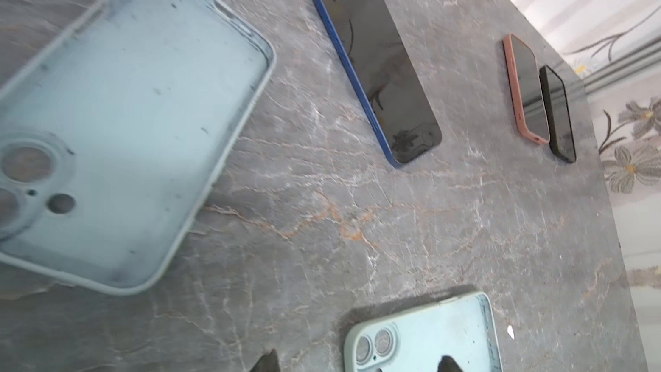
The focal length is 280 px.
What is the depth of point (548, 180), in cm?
40.4
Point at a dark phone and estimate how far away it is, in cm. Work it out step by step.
Position in the image: (562, 142)
Endpoints: (550, 68), (564, 160)
Size in the image = √((564 - 550)² + (160 - 68)²) = 93 px
Physical size ≈ 15.5 cm
Depth = focal length × physical size / size in the image = 280 × 15.5 / 93 = 46.7 cm
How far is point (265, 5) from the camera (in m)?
0.191
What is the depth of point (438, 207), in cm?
25.2
